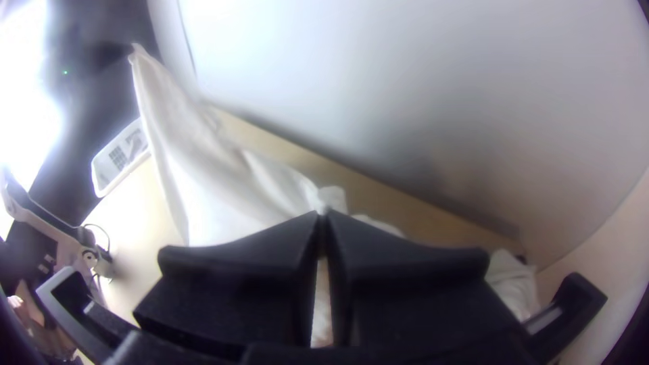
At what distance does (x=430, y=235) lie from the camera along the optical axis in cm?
47.2

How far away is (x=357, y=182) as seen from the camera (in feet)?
1.930

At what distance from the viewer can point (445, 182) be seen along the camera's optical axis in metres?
0.589

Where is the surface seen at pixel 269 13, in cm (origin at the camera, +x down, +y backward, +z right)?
(-40.8, -56.8, -16.1)

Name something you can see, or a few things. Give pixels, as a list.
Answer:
- shirt [209,183]

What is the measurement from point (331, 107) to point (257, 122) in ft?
1.362

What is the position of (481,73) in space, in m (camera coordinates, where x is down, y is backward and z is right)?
(-0.165, -0.369, 0.315)

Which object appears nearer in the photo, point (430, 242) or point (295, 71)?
point (430, 242)

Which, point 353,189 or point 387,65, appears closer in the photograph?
point 387,65

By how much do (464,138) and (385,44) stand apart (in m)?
0.284

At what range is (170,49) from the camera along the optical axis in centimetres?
109.2

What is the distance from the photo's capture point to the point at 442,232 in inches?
18.66

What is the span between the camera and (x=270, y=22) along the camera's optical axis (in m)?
0.587

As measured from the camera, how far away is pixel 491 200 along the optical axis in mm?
520

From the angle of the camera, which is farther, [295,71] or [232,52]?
[232,52]

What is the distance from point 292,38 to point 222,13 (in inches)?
13.72

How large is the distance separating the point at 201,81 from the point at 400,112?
102.9 cm

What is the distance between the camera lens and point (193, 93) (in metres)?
1.220
